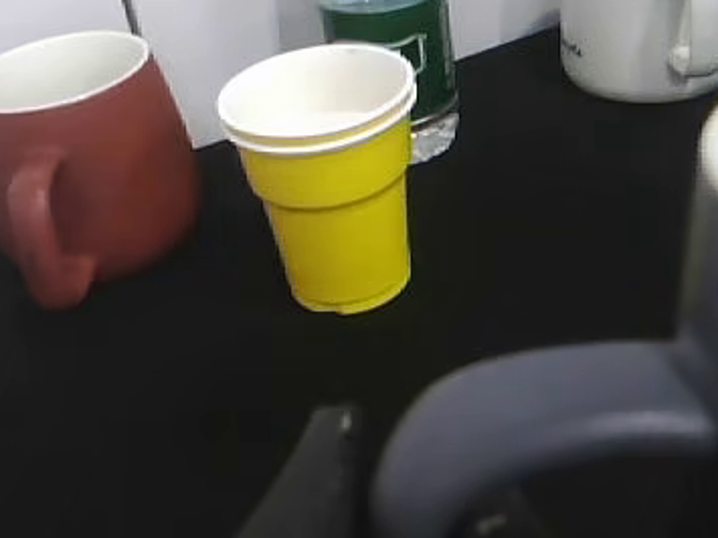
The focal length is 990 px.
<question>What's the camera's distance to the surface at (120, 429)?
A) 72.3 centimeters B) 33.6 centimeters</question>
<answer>B</answer>
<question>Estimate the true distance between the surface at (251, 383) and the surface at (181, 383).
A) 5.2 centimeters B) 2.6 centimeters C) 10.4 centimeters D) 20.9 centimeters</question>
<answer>B</answer>
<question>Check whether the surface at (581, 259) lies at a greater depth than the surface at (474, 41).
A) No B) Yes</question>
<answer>A</answer>
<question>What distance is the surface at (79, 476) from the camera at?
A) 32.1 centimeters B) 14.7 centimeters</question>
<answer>A</answer>
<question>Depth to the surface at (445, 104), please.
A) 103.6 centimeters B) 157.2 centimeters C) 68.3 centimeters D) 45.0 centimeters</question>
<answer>D</answer>
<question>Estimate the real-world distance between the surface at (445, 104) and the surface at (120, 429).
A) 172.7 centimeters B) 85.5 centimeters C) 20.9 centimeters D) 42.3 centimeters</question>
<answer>C</answer>
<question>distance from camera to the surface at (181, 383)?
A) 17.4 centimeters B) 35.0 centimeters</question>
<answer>B</answer>
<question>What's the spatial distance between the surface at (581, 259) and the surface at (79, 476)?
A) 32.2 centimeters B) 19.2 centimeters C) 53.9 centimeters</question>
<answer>B</answer>
